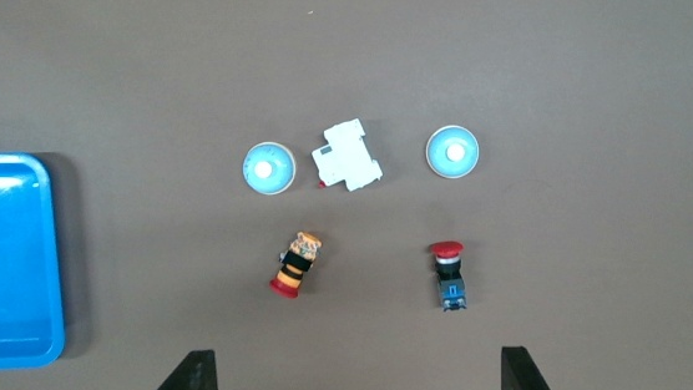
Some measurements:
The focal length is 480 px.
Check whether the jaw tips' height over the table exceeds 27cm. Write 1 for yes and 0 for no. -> 1
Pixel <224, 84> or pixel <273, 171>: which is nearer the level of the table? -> Pixel <224, 84> is lower.
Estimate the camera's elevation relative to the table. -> The camera is at 59.6cm.
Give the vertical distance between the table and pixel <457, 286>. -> It's 3.1cm up.
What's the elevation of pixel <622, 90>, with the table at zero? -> Its height is 0.0cm.
